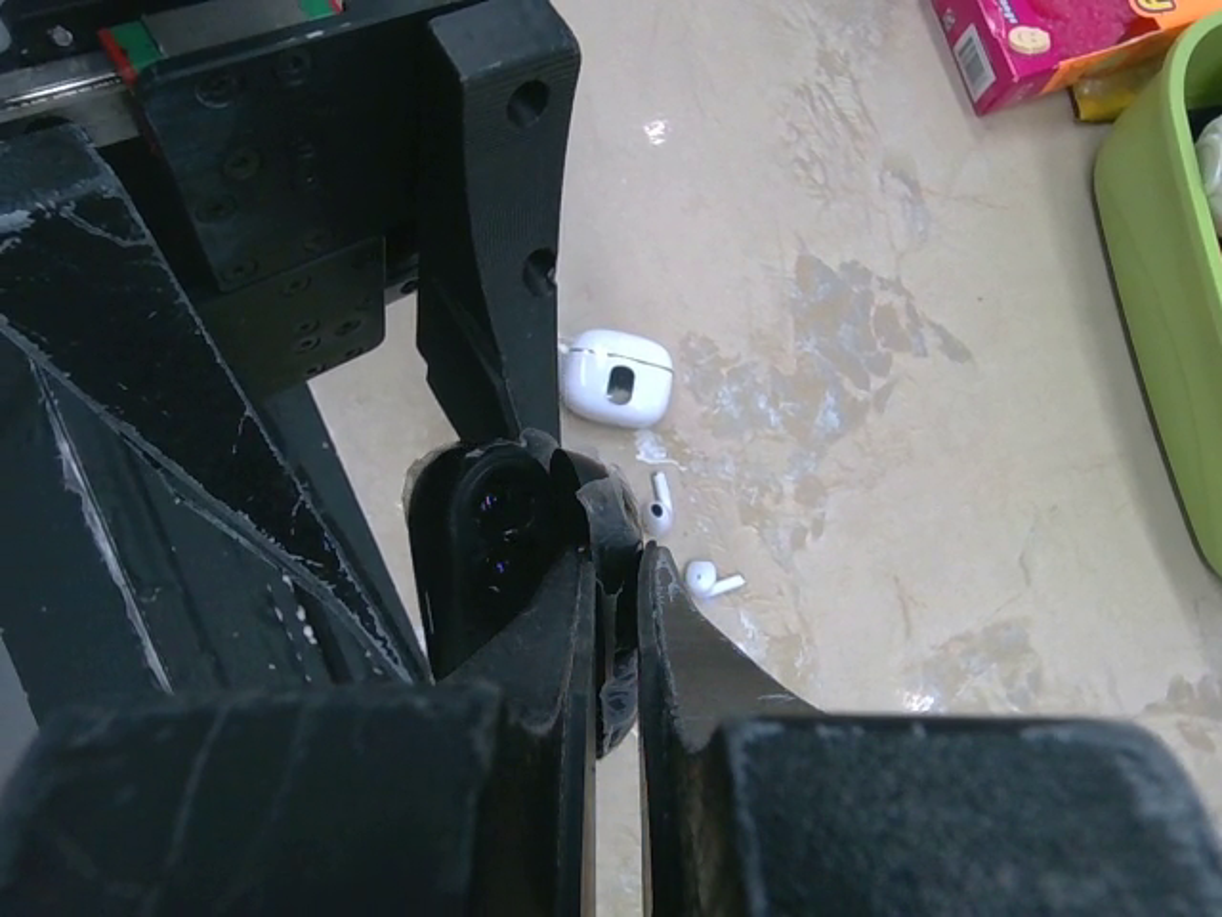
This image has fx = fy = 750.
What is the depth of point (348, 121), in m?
0.12
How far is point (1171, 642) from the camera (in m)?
0.43
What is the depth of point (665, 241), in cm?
39.8
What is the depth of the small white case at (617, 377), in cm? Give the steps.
Actual size ≈ 4.4 cm
Edges: (608, 422), (626, 334)
Apparent size = sqrt((626 - 608)^2 + (422 - 334)^2) = 90 px
Distance = focal length * actual size / apparent size = 750 * 4.4 / 90 = 36.7 cm
